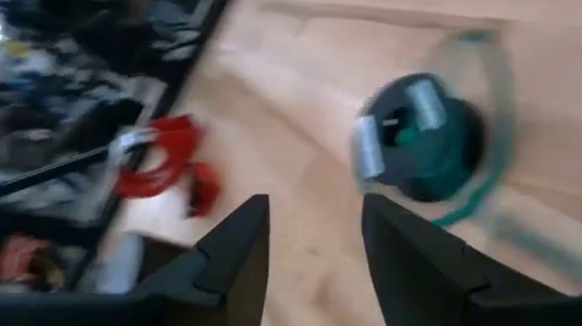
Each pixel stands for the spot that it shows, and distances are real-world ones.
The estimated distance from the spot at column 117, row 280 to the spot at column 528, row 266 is 348 mm.
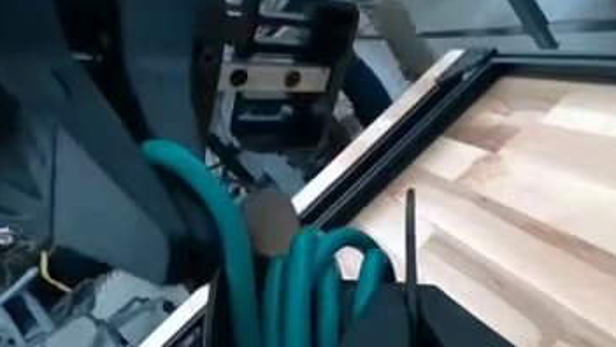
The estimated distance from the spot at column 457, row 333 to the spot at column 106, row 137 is 70 mm.
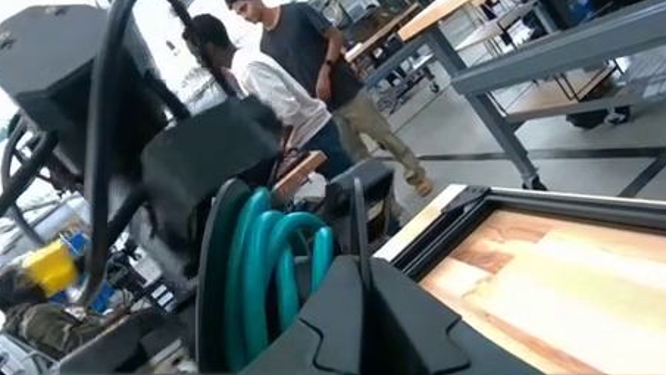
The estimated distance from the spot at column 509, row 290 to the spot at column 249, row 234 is 456 mm.
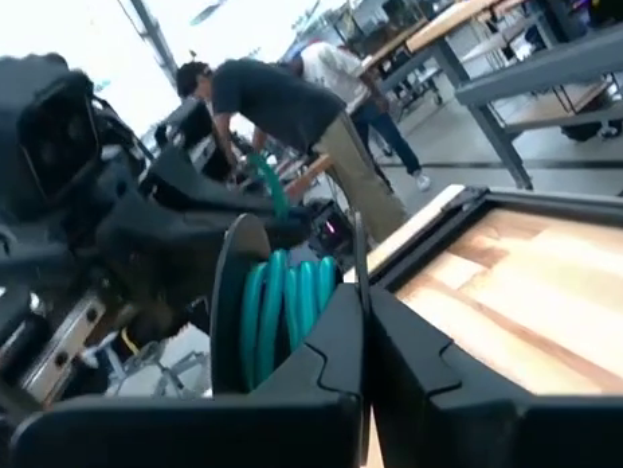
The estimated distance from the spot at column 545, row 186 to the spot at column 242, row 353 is 2364 mm.
